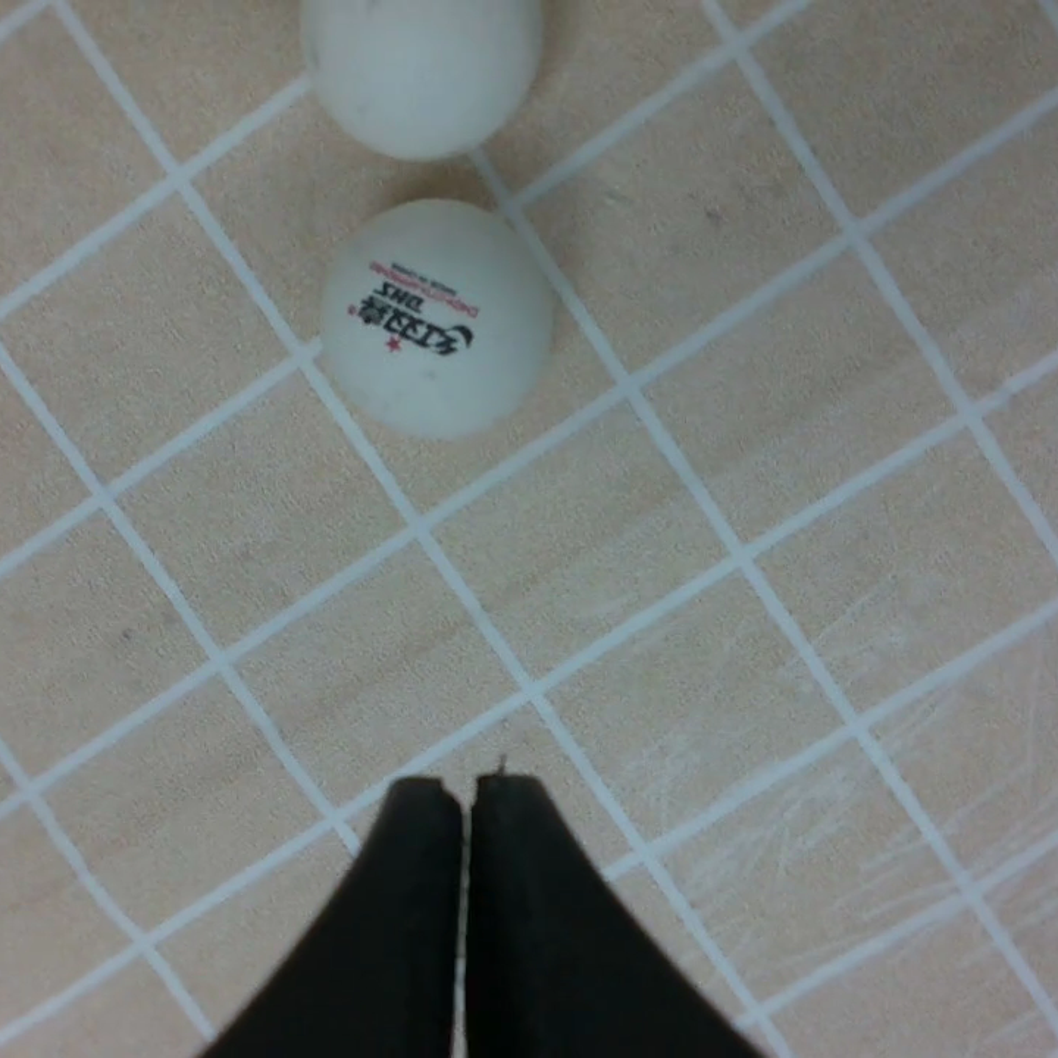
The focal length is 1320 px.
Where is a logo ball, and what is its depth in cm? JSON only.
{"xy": [434, 321], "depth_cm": 20.6}
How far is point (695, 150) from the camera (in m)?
0.237
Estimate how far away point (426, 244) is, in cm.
20.7
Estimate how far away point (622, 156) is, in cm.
23.8
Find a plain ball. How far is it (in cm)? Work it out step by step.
Position in the image: (422, 68)
Opposite edges: (313, 81), (534, 81)
Apparent span = 534 - 313 = 221 px
Real span ≈ 3.5 cm
Distance from the camera = focal length * real span / apparent span = 1320 * 3.5 / 221 = 20.9 cm
